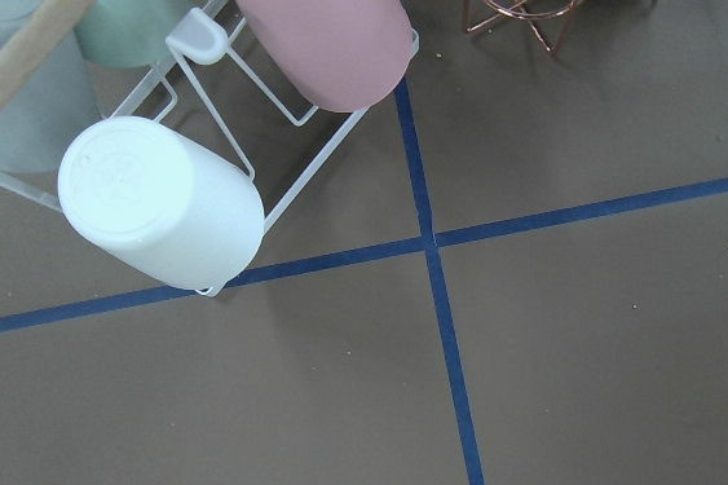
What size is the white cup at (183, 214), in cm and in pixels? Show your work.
Physical size ≈ 9.9 cm
Edge pixels: (66, 151), (254, 253)
Size in pixels = sqrt((254 - 66)^2 + (253 - 151)^2) = 214 px
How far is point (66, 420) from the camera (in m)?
0.403
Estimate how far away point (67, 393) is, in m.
0.405
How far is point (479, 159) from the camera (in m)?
0.409
